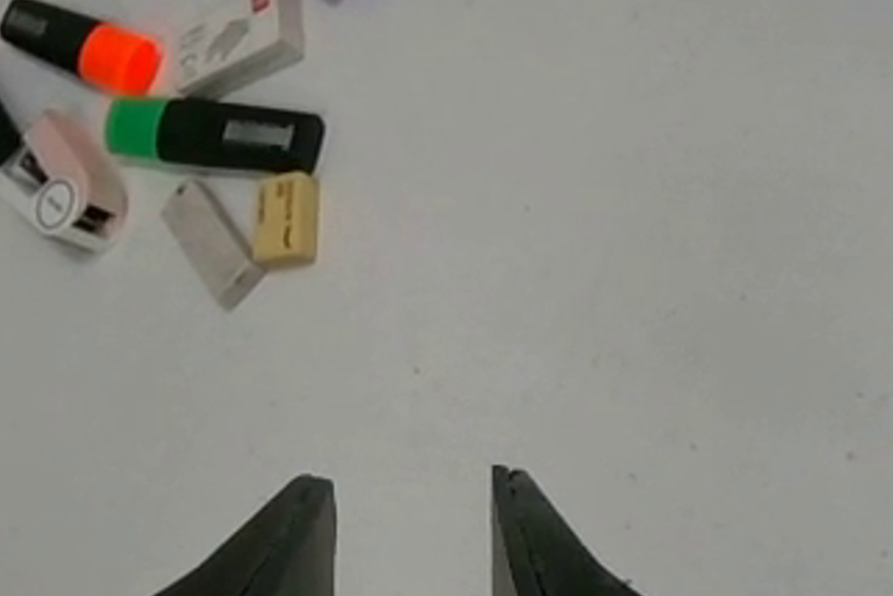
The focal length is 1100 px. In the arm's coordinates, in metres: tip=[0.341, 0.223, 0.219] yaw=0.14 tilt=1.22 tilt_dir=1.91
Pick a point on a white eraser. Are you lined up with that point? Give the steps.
White eraser: pixel (251, 37)
Spot straight below the gripper: (768, 592)
Error right in the picture ≈ -0.172 m
Error up in the picture ≈ 0.219 m
Picture right, in the arm's axes = (cos(yaw), sin(yaw)) = (cos(0.14), sin(0.14)) = (0.990, 0.140)
Picture up, in the arm's axes = (-sin(yaw), cos(yaw)) = (-0.140, 0.990)
Move = error right · picture right + error up · picture up = -0.172 · (0.990, 0.140) + 0.219 · (-0.140, 0.990) = (-0.201, 0.193) m
Goal = tip + move = (0.341, 0.223) + (-0.201, 0.193) = (0.140, 0.416) m
Length of the move = √((-0.201)² + 0.193²) = 0.279 m
Lined up (within 0.02 m)? 0.279 ≥ 0.02, so no
